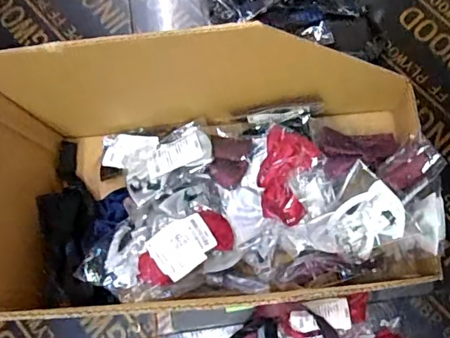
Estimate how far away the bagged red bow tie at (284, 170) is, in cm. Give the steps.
Opposite edges: (296, 131), (276, 219)
Real span ≈ 8.9 cm
Span in pixels = √((296 - 276)² + (219 - 131)²) = 90 px
Focal length ≈ 490 px
Distance from the camera = focal length · real span / span in pixels = 490 · 8.9 / 90 = 48.5 cm
